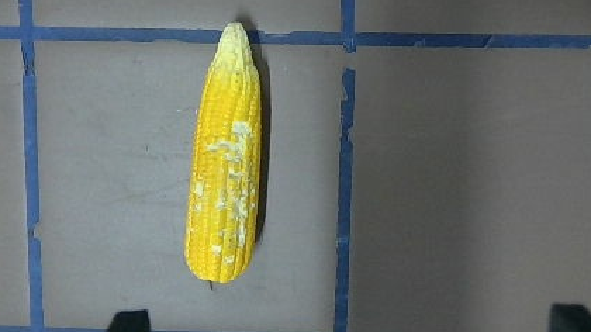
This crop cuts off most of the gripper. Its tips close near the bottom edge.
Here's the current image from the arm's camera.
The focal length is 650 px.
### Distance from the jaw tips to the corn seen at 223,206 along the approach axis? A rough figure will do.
about 29 centimetres

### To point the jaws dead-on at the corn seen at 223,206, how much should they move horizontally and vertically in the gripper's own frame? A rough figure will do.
6 centimetres to the left; 6 centimetres down

